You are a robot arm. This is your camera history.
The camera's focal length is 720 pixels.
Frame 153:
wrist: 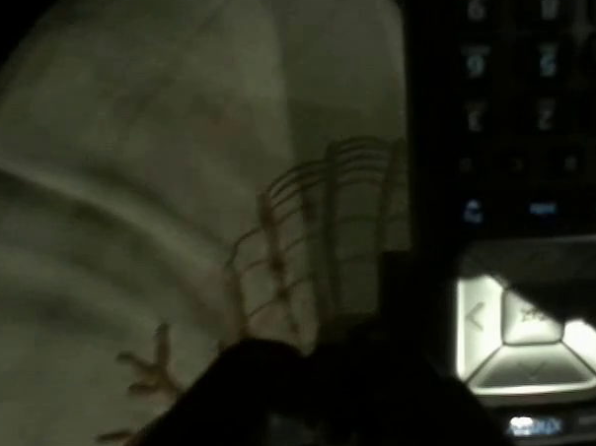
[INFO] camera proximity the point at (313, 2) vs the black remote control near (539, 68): the black remote control near (539, 68)
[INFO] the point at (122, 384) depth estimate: 22.7 cm
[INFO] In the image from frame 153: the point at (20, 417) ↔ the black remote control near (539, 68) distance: 17.3 cm
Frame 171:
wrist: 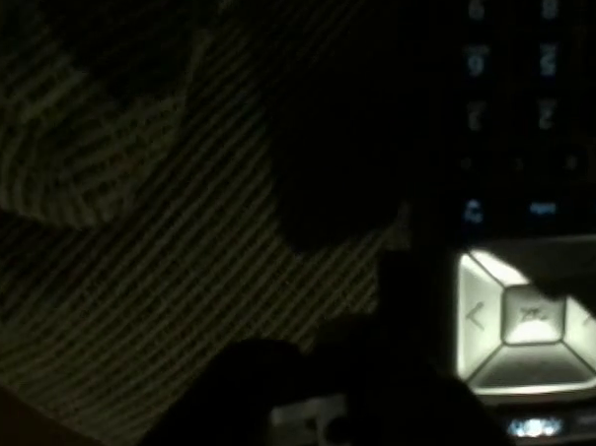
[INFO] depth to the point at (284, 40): 23.6 cm
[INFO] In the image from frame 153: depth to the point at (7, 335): 22.3 cm
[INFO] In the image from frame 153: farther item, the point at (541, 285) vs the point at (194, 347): the point at (194, 347)
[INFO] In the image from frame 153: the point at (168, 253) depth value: 24.0 cm
